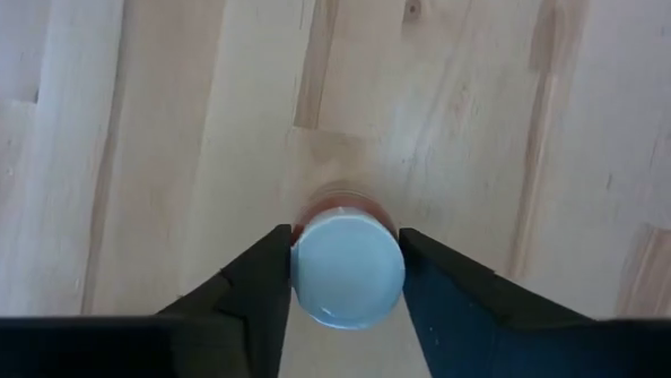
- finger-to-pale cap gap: 0.023 metres
